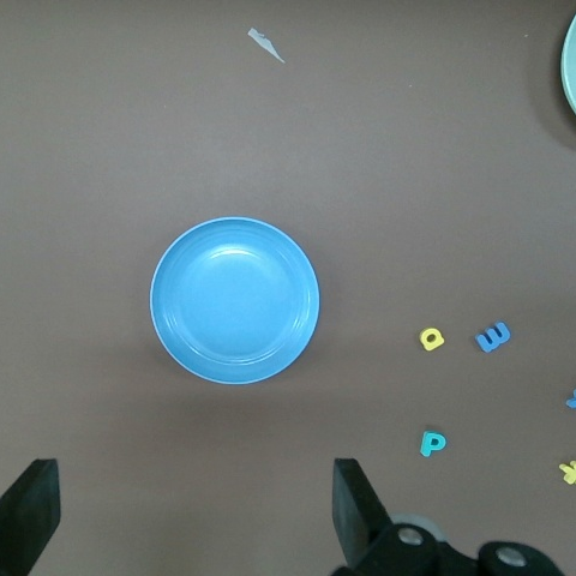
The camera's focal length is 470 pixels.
What's the left-right separation from the fingertips to the blue plate at pixel (235, 291) (inches)? Tell me briefly.
Roughly 0.8 inches right for the blue plate at pixel (235, 291).
Along the approach direction, how far must the gripper still advance to reach the blue plate at pixel (235, 291) (inches)? Tell me briefly.
15.8 inches forward.
